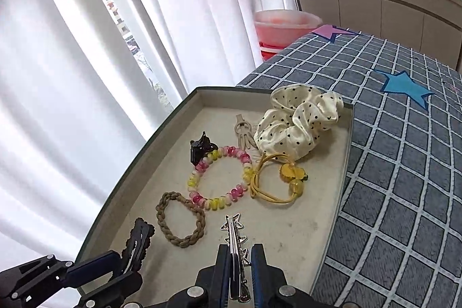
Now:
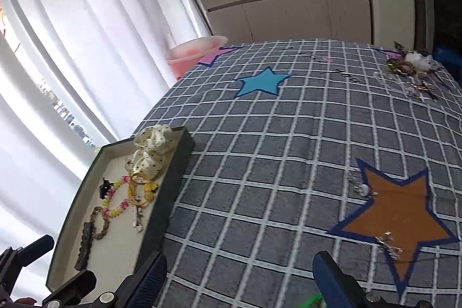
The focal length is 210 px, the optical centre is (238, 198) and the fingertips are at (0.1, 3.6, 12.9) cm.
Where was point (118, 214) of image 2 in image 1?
[222, 207]
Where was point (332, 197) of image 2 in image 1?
out of view
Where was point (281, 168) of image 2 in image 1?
[450, 207]
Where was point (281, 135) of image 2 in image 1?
[444, 165]
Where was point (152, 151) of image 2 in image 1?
[318, 122]
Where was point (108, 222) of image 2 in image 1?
[204, 217]
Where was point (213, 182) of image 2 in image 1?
[387, 197]
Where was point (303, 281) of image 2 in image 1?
out of view
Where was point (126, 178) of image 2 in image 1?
[233, 150]
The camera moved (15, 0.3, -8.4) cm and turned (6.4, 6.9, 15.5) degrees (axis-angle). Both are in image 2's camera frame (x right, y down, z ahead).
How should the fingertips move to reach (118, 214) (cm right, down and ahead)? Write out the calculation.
In image 1: (222, 207)
Lens distortion: too large to triangulate
Depth ≈ 27.5 cm
Right of the camera ≈ -18.0 cm
Down from the camera ≈ 2.4 cm
Offset = (right, down, depth) - fingertips = (-18.0, 2.4, 27.5) - (0.1, 3.6, 12.9) = (-18.1, -1.2, 14.6) cm
Would the fingertips close on that exact spot? no
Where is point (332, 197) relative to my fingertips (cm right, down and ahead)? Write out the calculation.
In image 1: out of view, so can't triangulate
Depth ≈ 20.7 cm
Right of the camera ≈ 9.9 cm
Down from the camera ≈ -0.2 cm
Offset = (right, down, depth) - fingertips = (9.9, -0.2, 20.7) - (0.1, 3.6, 12.9) = (9.8, -3.8, 7.8) cm
Would the fingertips close on that exact spot? no
